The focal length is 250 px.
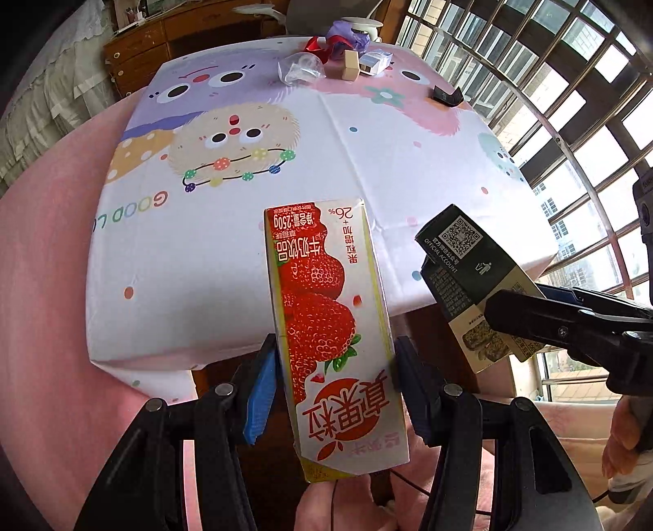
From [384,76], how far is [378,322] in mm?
552

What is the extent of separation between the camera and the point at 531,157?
54.1 cm

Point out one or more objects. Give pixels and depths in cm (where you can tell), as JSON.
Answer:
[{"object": "barred window", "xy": [571, 82]}, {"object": "wooden cabinet", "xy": [139, 53]}, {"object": "desk", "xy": [408, 172], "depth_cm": 30.6}]

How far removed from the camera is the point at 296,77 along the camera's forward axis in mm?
332

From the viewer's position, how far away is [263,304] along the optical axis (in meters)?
0.224

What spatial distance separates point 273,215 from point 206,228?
0.578 ft

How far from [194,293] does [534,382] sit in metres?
0.973

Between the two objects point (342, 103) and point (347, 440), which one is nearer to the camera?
point (347, 440)

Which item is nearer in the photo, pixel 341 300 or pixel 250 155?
pixel 341 300

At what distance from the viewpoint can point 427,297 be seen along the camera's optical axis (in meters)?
0.251

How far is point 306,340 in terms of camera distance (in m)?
0.090

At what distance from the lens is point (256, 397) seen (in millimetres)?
72

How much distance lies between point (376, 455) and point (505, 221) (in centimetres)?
36.9

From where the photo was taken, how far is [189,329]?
206 mm

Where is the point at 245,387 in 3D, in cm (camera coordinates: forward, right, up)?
(7.4, -3.0, -3.7)

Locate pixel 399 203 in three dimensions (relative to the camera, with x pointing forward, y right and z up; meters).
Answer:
(0.284, 0.078, 0.087)

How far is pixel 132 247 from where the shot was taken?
0.218 m
